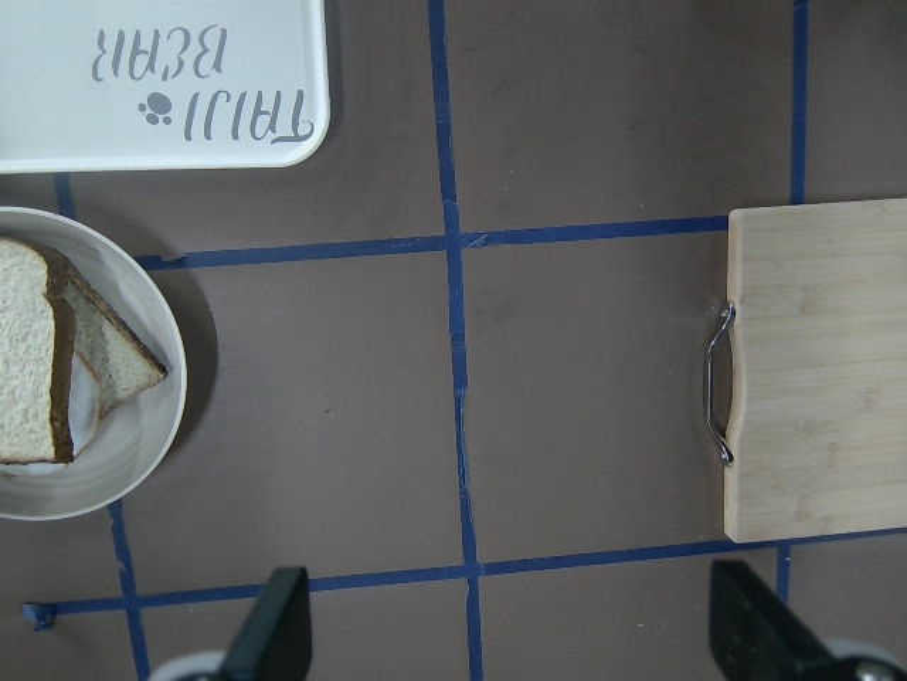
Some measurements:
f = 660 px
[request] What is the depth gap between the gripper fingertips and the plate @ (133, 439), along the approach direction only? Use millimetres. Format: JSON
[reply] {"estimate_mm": 274}
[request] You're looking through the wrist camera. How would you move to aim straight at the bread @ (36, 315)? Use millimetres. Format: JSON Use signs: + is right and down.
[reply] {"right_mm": -264, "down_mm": -46}
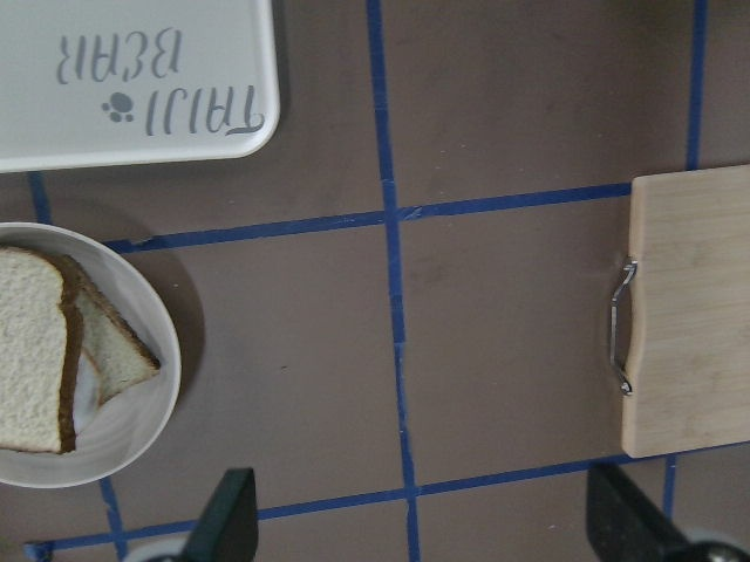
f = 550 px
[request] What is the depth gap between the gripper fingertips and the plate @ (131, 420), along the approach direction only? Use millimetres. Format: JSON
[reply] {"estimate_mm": 248}
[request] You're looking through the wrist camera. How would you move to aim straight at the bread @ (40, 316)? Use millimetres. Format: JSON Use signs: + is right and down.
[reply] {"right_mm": -237, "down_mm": -12}
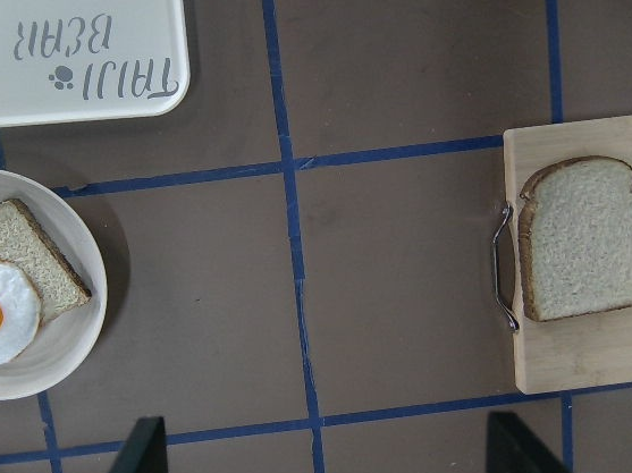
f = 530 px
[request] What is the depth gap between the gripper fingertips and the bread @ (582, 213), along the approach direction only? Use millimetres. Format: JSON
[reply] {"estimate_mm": 290}
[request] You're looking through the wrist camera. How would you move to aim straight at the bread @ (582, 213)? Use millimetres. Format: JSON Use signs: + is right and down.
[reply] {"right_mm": 238, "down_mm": -45}
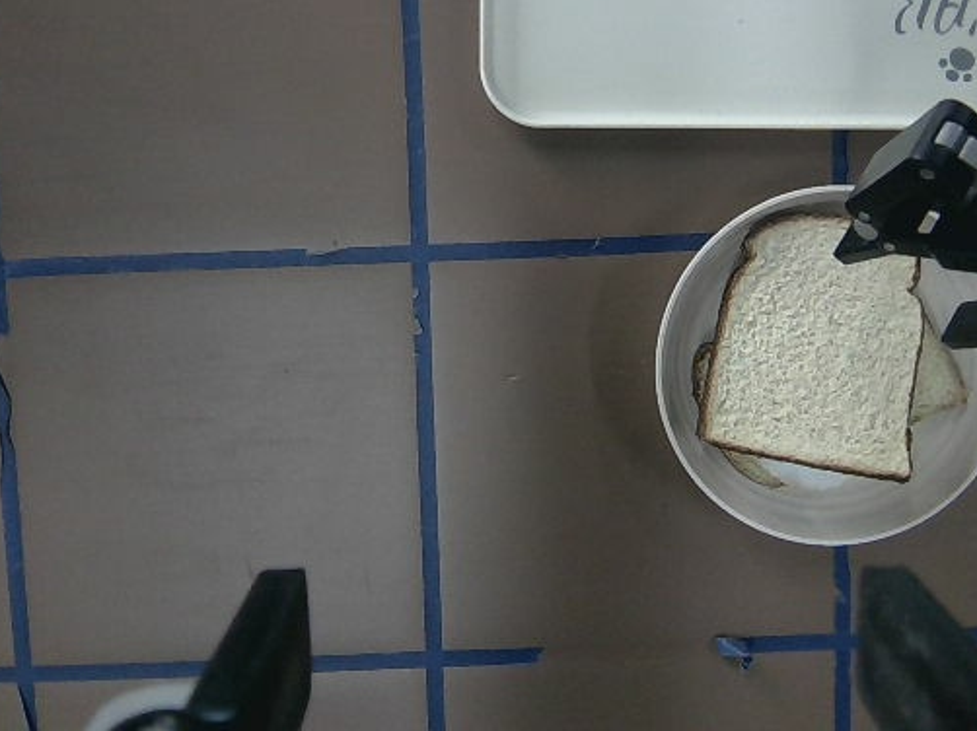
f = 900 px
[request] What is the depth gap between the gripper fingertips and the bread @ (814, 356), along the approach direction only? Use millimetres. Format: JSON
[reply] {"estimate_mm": 320}
